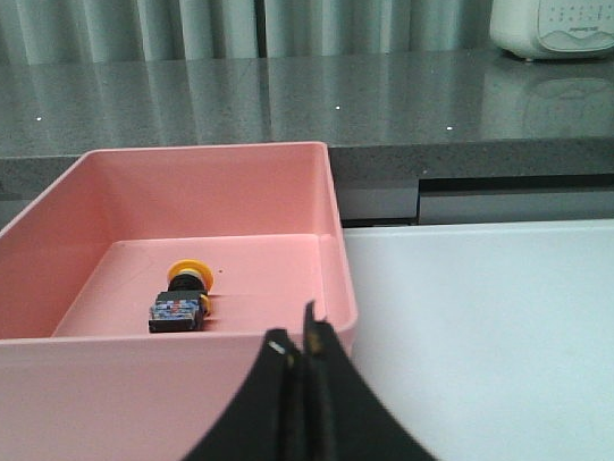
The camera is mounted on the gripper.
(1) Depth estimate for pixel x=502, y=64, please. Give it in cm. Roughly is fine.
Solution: 95
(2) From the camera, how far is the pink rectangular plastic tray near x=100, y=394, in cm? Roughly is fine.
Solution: 29
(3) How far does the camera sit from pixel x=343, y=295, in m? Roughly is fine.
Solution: 0.32
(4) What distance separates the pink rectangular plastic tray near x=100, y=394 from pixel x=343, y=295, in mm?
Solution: 140
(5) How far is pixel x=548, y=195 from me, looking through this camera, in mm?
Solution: 605
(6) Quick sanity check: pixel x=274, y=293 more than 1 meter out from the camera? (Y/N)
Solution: N
